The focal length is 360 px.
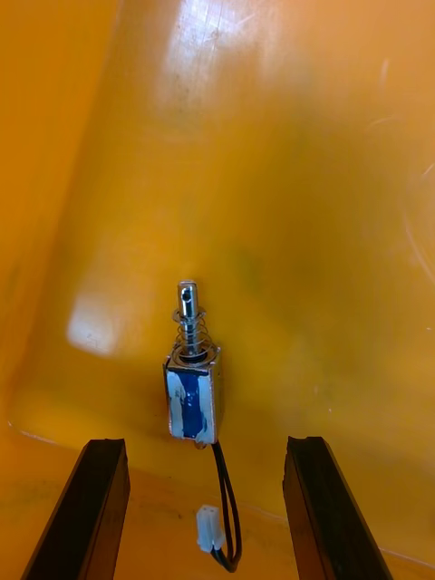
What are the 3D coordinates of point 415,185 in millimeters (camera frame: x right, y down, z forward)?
(53, -25, 91)

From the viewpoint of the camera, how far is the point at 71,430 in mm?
134

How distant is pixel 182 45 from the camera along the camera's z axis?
0.080 m

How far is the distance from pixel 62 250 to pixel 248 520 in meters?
0.132

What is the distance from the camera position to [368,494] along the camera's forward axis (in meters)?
0.144

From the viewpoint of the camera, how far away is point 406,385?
0.391ft

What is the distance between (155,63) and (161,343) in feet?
0.257

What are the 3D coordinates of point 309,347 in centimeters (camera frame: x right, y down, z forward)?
(3.2, 2.1, 11.4)

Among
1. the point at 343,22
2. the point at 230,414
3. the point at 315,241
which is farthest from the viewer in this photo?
the point at 230,414

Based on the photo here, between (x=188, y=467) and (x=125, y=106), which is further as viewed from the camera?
(x=188, y=467)

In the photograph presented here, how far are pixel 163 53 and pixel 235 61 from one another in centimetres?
1.7

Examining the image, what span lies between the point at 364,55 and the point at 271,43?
0.070 ft

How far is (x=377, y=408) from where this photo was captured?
12.4cm

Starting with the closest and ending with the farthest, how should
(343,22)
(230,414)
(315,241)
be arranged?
1. (343,22)
2. (315,241)
3. (230,414)

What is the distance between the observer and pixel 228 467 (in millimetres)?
140

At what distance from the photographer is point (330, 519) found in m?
0.075

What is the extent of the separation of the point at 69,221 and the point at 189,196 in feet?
0.113

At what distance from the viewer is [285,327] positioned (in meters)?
0.111

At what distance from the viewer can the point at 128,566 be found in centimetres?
11.7

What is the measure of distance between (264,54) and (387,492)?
16.3 cm

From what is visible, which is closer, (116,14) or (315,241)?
(116,14)

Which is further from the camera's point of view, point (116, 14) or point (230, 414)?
point (230, 414)

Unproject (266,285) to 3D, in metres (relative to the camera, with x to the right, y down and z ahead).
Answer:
(0.017, 0.001, 0.105)
